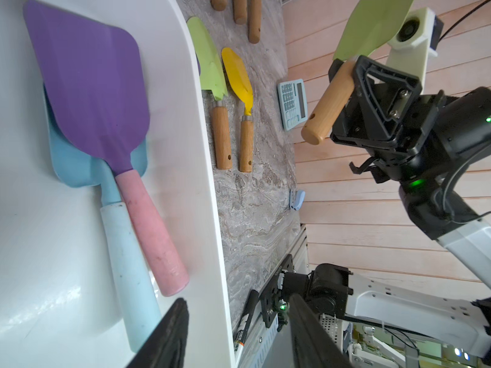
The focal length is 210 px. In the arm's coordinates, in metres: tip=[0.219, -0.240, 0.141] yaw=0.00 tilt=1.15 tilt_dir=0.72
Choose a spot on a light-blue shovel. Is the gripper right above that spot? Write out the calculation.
Light-blue shovel: pixel (127, 271)
Spot straight below the gripper: (118, 278)
Error right in the image ≈ 0.004 m
Error up in the image ≈ 0.004 m
Image right, in the arm's axes = (cos(yaw), sin(yaw)) = (cos(0.00), sin(0.00)) = (1.000, 0.000)
Image up, in the arm's axes = (-sin(yaw), cos(yaw)) = (0.000, 1.000)
Move = error right * image right + error up * image up = 0.004 * (1.000, 0.000) + 0.004 * (0.000, 1.000) = (0.004, 0.004) m
Target = tip + move = (0.219, -0.240) + (0.004, 0.004) = (0.223, -0.236) m
Distance to move = sqrt(0.004^2 + 0.004^2) = 0.006 m
Lined up (within 0.02 m)? 0.006 < 0.02, so yes
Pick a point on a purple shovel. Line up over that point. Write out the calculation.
Purple shovel: pixel (93, 95)
Spot straight below the gripper: (118, 278)
Error right in the image ≈ -0.026 m
Error up in the image ≈ 0.119 m
Image right, in the arm's axes = (cos(yaw), sin(yaw)) = (cos(0.00), sin(0.00)) = (1.000, 0.000)
Image up, in the arm's axes = (-sin(yaw), cos(yaw)) = (0.000, 1.000)
Move = error right * image right + error up * image up = -0.026 * (1.000, 0.000) + 0.119 * (0.000, 1.000) = (-0.026, 0.119) m
Target = tip + move = (0.219, -0.240) + (-0.026, 0.119) = (0.193, -0.121) m
Distance to move = sqrt((-0.026)^2 + 0.119^2) = 0.122 m
Lined up before the move (within 0.02 m)? 0.122 >= 0.02, so no
